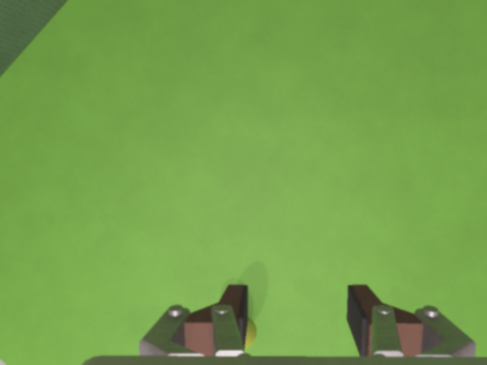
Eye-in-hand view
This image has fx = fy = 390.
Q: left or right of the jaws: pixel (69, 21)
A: Left.
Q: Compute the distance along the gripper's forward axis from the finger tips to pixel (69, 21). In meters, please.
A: 0.317 metres.
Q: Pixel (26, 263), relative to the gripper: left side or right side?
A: Left.
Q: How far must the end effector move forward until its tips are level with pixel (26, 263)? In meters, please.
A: 0.306 metres.
